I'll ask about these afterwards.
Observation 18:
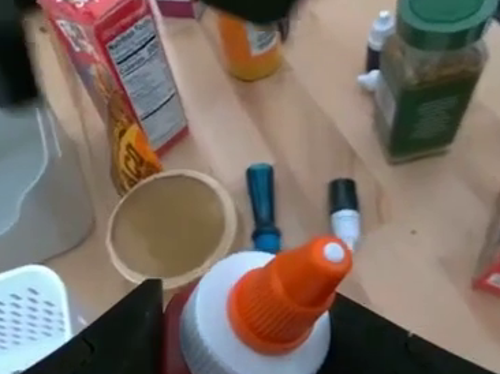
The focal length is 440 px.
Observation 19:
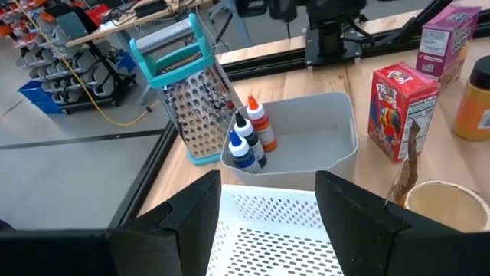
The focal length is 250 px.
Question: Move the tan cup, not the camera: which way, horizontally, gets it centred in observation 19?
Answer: left

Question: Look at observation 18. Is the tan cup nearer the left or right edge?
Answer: left

